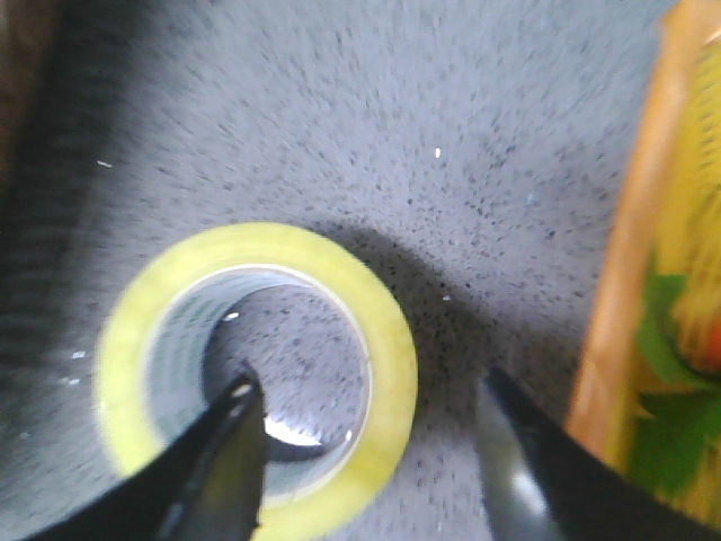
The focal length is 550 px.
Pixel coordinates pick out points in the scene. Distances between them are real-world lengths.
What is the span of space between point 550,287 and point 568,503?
6.48 inches

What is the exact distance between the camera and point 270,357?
23.4 cm

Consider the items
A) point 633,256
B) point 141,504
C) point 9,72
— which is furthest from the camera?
point 9,72

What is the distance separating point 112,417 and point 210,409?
4.56 inches

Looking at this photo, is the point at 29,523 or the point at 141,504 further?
the point at 29,523

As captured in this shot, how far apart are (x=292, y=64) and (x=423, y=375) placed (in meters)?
0.148

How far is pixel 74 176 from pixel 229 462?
0.206 meters

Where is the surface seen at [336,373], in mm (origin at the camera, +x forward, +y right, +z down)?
(230, -12, 48)

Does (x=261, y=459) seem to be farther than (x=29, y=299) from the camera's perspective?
No

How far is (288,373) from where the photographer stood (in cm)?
23.3

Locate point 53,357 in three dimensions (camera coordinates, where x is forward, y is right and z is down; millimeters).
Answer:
(243, -136, 43)

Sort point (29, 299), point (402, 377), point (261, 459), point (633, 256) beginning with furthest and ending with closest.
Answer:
1. point (29, 299)
2. point (402, 377)
3. point (633, 256)
4. point (261, 459)

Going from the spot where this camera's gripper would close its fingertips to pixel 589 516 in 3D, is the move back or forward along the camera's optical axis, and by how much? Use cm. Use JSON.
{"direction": "back", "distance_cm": 5.0}

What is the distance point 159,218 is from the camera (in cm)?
24.6

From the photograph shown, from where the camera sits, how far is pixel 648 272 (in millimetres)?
168

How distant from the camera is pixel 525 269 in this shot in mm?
228

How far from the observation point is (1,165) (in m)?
0.241

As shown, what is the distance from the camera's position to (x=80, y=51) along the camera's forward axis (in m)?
0.257

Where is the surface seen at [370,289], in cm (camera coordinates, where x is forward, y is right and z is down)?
(18.9, 0.2, 1.0)

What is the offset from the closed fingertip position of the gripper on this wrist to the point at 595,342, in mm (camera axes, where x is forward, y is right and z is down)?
(43, 66, -8)

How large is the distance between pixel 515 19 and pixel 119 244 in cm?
19.9

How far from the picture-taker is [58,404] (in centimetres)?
24.0

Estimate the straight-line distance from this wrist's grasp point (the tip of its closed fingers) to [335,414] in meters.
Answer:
0.117

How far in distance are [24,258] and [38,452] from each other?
85 millimetres

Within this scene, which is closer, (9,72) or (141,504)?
(141,504)

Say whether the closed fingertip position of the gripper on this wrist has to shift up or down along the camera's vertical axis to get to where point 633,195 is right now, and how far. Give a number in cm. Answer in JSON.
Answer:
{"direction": "up", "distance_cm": 5.0}

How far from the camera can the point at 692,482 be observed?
179mm
